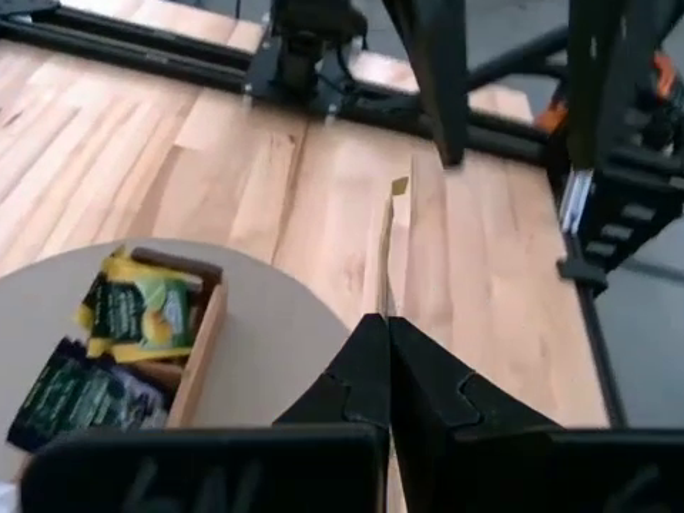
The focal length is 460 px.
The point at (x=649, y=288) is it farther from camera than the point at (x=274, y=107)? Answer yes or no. yes
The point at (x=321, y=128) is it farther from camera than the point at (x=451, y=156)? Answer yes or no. yes
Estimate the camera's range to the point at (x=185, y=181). 49.1 cm
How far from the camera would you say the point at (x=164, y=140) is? 52.3 cm
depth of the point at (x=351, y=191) 53.5 cm
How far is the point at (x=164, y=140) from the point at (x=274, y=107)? 14.9 cm
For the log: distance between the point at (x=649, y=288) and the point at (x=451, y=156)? 203.0 cm
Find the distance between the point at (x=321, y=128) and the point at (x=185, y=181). 19.2 cm
